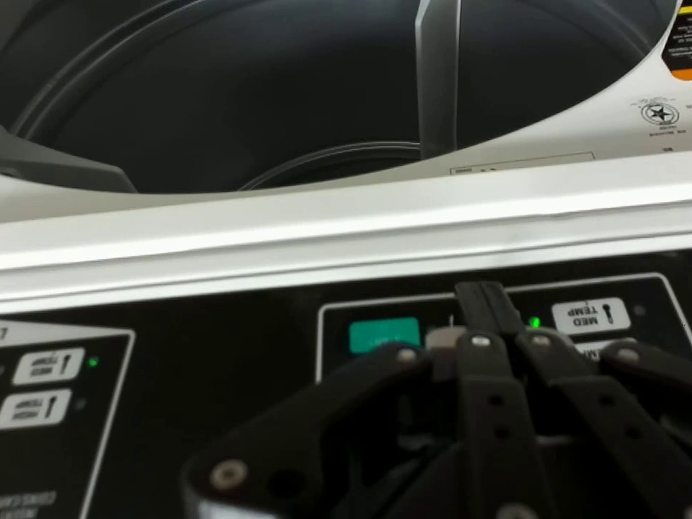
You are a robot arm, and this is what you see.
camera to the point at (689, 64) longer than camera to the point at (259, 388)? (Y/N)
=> Y
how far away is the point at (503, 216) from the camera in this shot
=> Approx. 207 millimeters
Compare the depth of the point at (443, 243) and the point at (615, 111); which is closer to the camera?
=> The point at (443, 243)
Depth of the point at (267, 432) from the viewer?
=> Approx. 96 millimeters
